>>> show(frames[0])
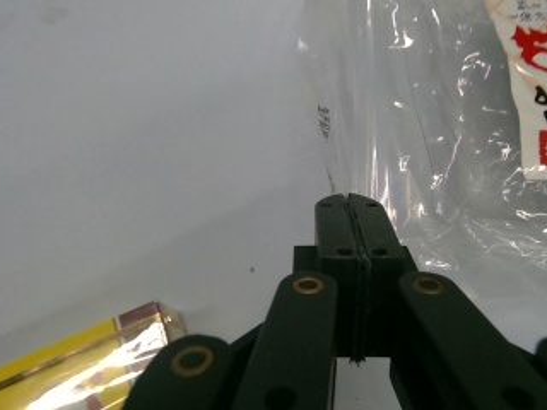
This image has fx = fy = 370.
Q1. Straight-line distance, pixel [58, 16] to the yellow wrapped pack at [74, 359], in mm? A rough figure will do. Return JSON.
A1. {"answer_mm": 165}

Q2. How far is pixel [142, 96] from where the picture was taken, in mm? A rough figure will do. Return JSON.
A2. {"answer_mm": 165}

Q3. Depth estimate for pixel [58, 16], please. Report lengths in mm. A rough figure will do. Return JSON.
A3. {"answer_mm": 187}

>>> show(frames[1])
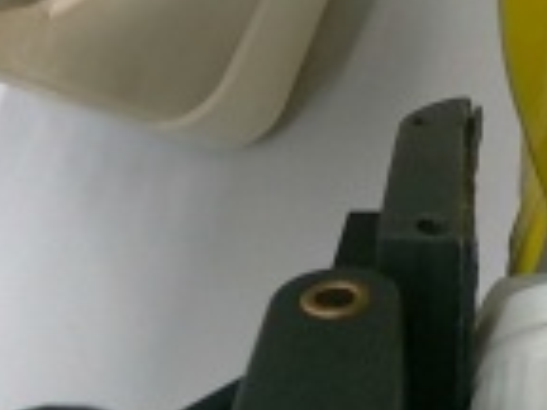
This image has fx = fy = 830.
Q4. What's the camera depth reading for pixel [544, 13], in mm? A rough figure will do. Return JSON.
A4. {"answer_mm": 82}

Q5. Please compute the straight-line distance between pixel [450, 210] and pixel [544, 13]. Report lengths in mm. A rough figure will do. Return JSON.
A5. {"answer_mm": 23}

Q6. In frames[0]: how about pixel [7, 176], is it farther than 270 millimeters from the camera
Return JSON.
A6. {"answer": false}

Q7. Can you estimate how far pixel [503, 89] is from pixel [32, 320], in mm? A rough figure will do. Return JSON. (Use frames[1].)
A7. {"answer_mm": 191}

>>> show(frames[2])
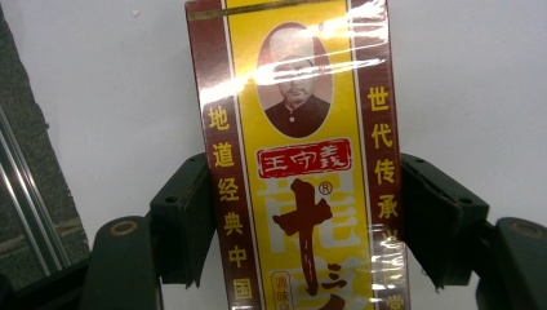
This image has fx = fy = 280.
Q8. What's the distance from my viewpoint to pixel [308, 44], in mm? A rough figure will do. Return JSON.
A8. {"answer_mm": 71}

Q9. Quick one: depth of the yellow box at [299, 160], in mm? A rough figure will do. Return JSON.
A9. {"answer_mm": 77}

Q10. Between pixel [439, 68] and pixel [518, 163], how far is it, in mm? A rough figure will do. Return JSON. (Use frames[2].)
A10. {"answer_mm": 48}

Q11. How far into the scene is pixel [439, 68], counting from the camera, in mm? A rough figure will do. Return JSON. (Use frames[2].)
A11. {"answer_mm": 104}

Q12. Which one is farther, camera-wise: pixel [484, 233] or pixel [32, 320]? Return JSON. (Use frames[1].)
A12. {"answer": "pixel [32, 320]"}

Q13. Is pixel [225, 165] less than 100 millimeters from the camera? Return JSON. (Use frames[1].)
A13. {"answer": false}

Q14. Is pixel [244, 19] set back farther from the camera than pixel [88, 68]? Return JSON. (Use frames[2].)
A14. {"answer": false}

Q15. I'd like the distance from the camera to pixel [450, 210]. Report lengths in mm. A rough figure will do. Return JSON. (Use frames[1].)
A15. {"answer_mm": 83}

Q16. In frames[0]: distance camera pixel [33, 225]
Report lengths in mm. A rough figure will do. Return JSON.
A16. {"answer_mm": 143}

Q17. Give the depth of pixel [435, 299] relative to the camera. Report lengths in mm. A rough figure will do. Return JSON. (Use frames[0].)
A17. {"answer_mm": 66}

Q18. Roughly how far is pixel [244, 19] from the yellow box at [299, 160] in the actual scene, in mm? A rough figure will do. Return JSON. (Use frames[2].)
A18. {"answer_mm": 40}

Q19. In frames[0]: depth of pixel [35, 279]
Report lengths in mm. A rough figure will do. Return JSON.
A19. {"answer_mm": 135}

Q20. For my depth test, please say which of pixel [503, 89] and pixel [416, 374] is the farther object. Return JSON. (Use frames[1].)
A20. {"answer": "pixel [503, 89]"}

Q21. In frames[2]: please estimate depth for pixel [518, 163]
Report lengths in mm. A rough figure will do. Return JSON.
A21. {"answer_mm": 106}

